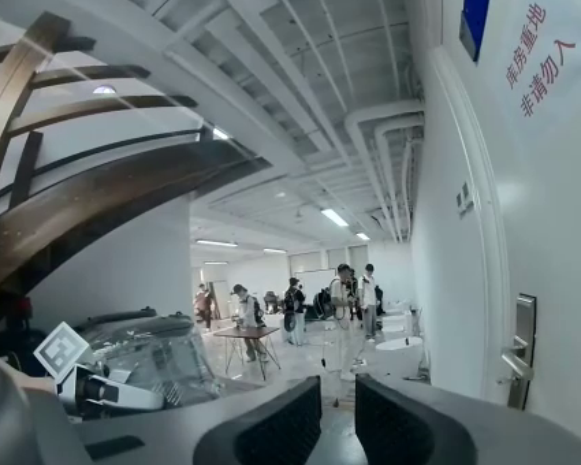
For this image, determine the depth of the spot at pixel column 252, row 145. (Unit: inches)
approximately 68.9 in
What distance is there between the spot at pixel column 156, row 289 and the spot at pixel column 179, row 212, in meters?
approximately 1.005 m
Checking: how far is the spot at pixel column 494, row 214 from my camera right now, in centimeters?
approximately 39.3 cm
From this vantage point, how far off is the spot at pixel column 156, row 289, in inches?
approximately 82.3 in
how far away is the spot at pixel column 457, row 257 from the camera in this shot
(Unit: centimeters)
approximately 80.5 cm
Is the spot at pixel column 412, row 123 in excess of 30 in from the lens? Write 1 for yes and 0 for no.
1
